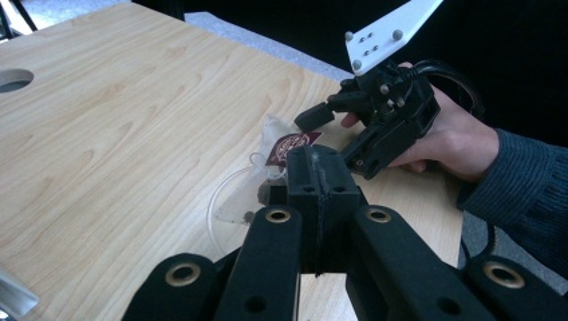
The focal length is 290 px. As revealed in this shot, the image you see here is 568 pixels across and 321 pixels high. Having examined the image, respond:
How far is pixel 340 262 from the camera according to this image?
8.6 cm

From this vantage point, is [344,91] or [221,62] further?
[221,62]

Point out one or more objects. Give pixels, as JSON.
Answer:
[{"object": "clear tea-bag packet", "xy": [268, 166]}]

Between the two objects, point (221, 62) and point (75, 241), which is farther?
point (221, 62)

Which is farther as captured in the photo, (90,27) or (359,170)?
(90,27)

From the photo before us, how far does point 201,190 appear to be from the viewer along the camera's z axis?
0.27m

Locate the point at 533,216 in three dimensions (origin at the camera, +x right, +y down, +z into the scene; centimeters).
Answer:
(22.3, 4.9, 25.7)

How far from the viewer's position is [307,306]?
21.6 cm

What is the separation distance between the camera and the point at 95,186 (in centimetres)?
26.1

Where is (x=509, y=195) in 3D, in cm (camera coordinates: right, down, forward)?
(20.2, 3.1, 25.8)

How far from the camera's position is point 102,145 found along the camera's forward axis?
0.29 m

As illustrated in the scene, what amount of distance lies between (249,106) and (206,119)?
0.06 meters

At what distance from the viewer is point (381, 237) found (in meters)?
0.07

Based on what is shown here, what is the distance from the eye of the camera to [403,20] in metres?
0.21

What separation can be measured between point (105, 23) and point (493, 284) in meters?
0.56

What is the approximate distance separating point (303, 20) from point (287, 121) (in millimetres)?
861

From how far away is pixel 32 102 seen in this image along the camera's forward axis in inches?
12.62

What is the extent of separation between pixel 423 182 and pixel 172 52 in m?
0.37
